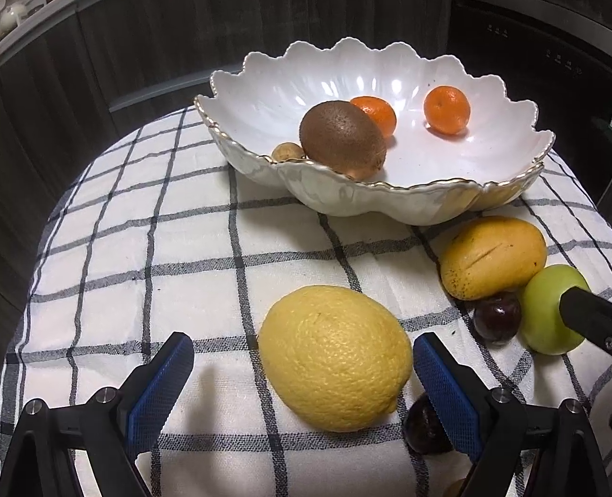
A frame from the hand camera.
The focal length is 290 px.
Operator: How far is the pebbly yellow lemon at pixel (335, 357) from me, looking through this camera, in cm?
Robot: 8.5
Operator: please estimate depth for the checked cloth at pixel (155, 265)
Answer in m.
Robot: 0.174
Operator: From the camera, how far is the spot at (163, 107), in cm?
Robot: 68.3
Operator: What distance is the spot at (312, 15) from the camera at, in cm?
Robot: 57.2
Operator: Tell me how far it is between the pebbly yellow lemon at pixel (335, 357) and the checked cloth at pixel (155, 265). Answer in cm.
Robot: 14.2
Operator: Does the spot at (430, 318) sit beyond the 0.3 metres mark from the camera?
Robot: No.
